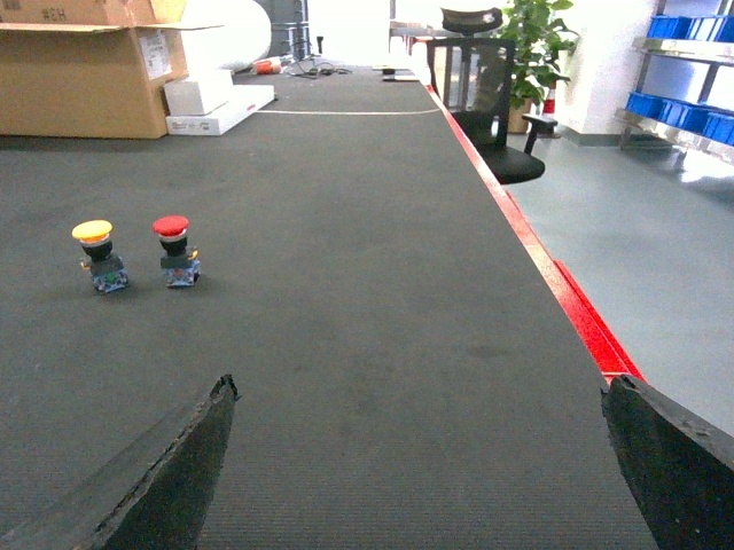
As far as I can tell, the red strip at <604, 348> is 456 mm from the camera.
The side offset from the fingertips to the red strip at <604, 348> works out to 214 mm to the right.
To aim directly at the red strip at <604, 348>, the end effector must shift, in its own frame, down.
